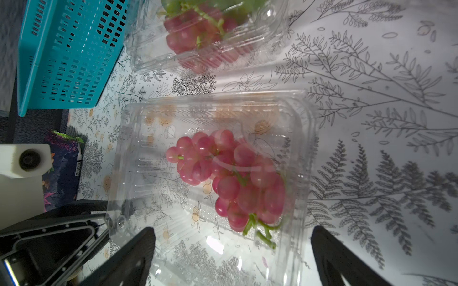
Input: How far is the basket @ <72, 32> from my fingertips in millimeters? Roughly is fine. Say it as you would aloud.
Output: three hundred eighty millimetres
Input: Need the left-right offset of the container @ <205, 254> wrt the fingertips. Give it in millimeters. Roughly is fine. Say it as you would aloud.
Output: left: twenty-nine millimetres
Input: In the wrist camera, up or down from the end effector centerline, how far is the container @ <205, 254> in millimeters? Roughly is fine. Say it as you would aloud.
Output: down: ninety-seven millimetres
Input: How far forward, along the gripper's axis, is the container @ <205, 254> from the tips of the jaws in millimeters? Roughly is fine. Say it as you would aloud.
Output: forty-eight millimetres
